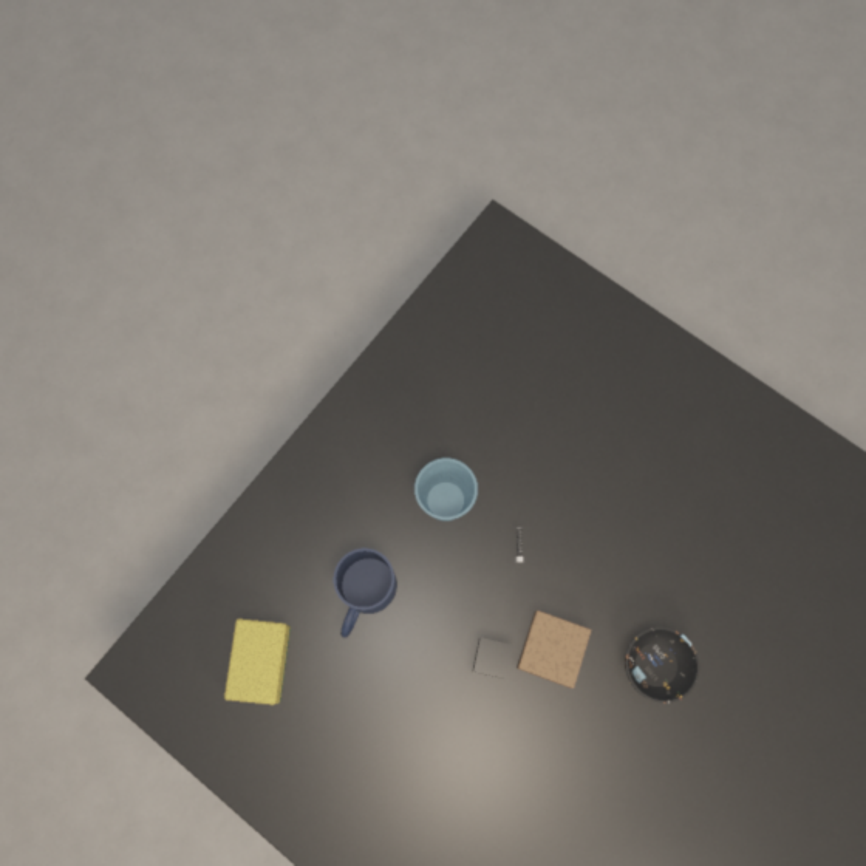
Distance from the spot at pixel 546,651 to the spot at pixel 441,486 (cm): 25.4
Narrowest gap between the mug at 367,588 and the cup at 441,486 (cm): 7.5
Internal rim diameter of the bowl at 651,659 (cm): 8.5
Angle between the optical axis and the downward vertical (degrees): 16
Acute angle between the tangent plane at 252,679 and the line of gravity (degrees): 90
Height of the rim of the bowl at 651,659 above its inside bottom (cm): 3.2
